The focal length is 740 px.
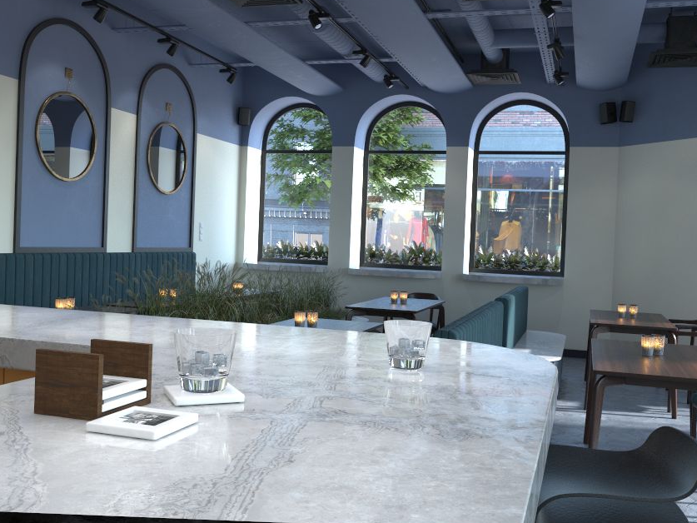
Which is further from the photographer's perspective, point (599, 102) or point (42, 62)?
point (599, 102)

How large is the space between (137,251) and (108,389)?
752 centimetres

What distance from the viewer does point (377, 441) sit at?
105 centimetres

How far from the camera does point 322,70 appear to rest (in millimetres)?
10333

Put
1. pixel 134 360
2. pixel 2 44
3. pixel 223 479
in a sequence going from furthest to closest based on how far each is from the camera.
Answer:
pixel 2 44 > pixel 134 360 > pixel 223 479

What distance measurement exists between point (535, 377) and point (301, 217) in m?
9.49

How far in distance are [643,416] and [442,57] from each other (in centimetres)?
425

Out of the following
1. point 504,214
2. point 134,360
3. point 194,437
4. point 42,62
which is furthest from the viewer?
point 504,214

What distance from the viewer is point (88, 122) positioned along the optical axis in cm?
749

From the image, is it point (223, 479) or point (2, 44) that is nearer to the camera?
point (223, 479)

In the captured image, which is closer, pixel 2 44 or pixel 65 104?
pixel 2 44

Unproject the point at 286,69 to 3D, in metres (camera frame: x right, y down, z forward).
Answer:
(-0.73, -2.29, 8.82)

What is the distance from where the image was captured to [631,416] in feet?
20.1

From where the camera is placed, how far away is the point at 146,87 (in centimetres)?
842

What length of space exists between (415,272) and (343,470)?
8.79m

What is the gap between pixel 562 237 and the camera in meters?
9.83

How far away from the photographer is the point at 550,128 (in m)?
9.87

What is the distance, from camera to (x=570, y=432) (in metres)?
5.53

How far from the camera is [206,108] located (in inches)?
384

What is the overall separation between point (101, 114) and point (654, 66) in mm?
5878

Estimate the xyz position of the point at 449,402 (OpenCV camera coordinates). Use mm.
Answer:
(182, 254, 1328)

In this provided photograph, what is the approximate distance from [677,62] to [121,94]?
591cm

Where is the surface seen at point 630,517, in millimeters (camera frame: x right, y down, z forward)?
(637, 578, 1656)
